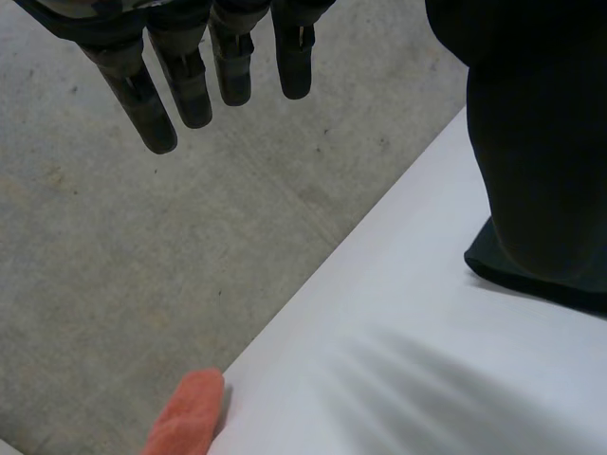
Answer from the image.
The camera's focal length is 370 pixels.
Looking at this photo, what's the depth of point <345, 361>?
37.6 cm

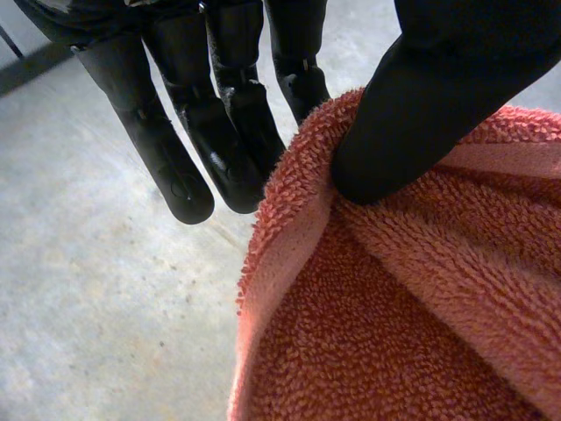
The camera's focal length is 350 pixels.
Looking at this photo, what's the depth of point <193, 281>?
78.4 cm

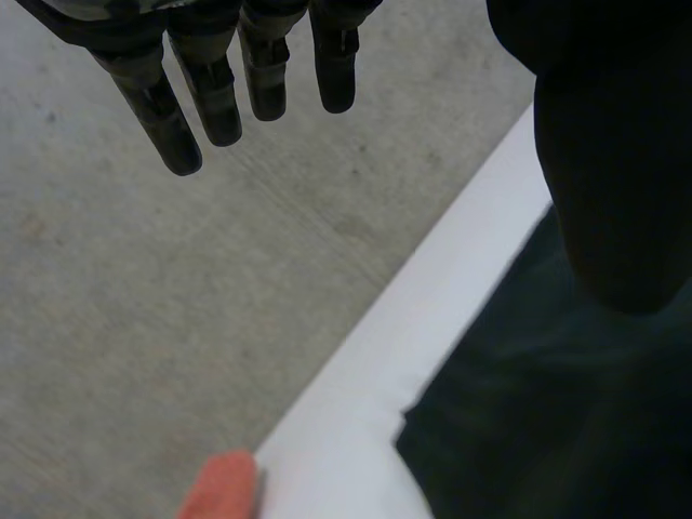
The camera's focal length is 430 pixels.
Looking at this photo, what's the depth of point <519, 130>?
68.9 cm

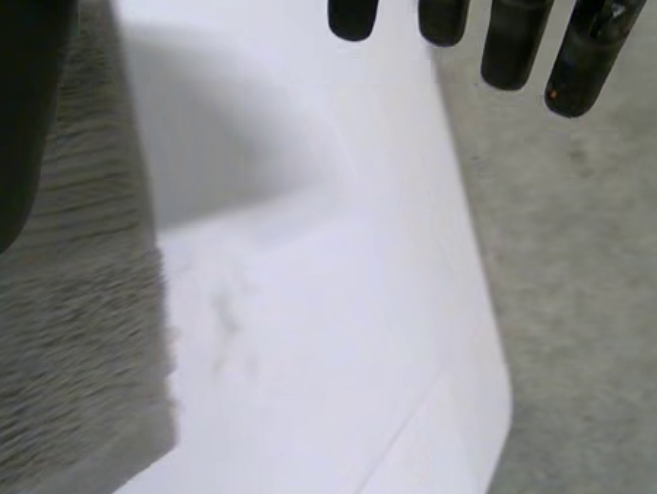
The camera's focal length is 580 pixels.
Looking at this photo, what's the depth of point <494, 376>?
53.8 cm

